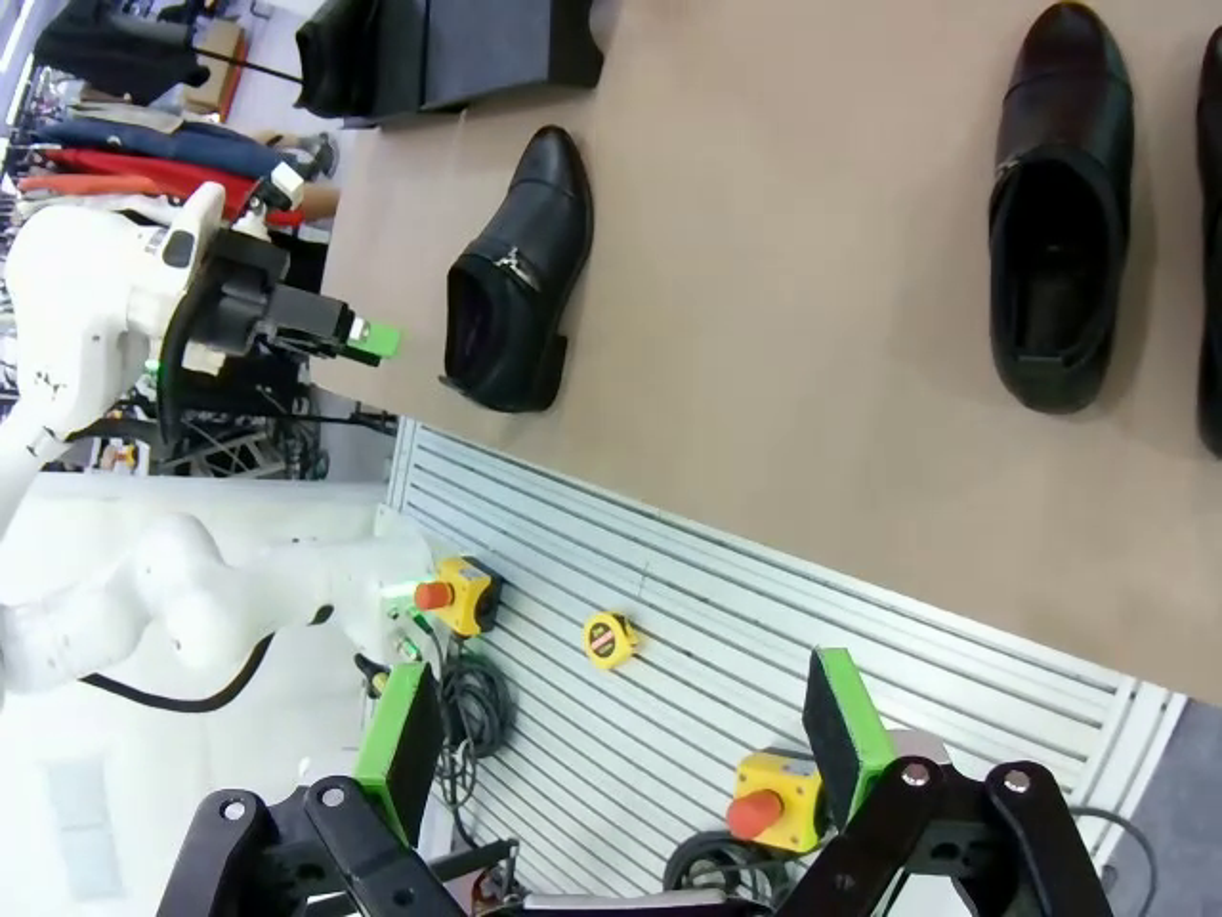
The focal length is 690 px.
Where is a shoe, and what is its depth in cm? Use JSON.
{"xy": [516, 276], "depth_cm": 56.4}
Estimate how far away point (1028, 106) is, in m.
0.303
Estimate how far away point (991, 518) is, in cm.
38.0
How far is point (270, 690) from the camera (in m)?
1.789
